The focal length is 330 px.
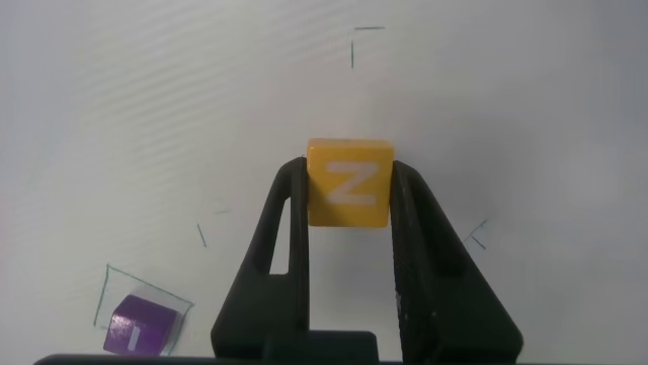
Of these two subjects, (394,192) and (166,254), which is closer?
(394,192)

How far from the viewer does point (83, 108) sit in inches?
6.11

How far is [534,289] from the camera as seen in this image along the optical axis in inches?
7.27

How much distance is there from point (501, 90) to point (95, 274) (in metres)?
0.234

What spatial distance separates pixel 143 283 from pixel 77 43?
0.126 m

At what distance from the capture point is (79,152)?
162 millimetres

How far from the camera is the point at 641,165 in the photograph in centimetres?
16.1

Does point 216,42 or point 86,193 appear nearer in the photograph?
point 216,42

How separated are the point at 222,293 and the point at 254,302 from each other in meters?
0.127

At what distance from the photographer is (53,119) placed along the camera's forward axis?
15.7 cm

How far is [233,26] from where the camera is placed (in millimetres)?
143

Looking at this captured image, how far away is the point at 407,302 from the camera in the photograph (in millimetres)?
87

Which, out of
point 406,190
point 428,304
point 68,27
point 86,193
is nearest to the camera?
point 428,304

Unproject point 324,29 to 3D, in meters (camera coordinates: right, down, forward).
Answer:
(0.001, -0.068, 0.143)

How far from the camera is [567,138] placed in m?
0.157

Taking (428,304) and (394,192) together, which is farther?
(394,192)

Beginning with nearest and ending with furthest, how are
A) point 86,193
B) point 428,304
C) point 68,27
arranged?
point 428,304 → point 68,27 → point 86,193

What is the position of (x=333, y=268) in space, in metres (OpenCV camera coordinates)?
(0.007, 0.045, 0.182)

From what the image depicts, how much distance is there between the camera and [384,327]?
7.65 inches

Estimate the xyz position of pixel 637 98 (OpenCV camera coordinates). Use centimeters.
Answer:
(14.6, -4.0, 15.0)

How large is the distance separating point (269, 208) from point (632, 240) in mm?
196
